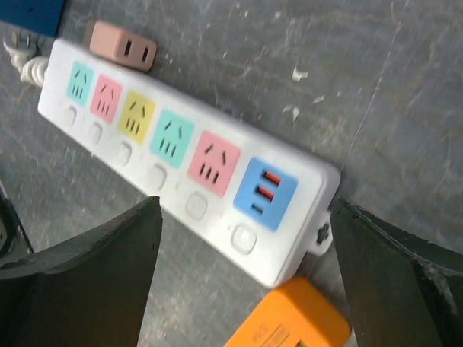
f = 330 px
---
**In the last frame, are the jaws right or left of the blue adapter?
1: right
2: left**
1

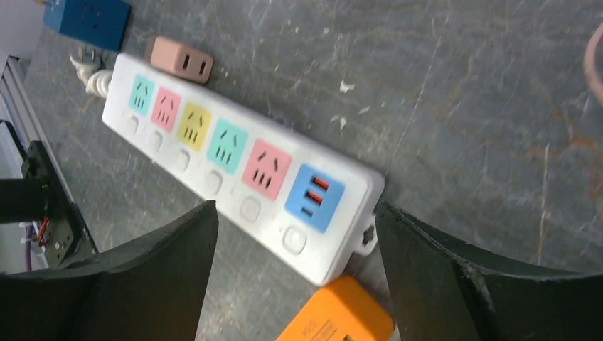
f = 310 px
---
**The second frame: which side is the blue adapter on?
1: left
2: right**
1

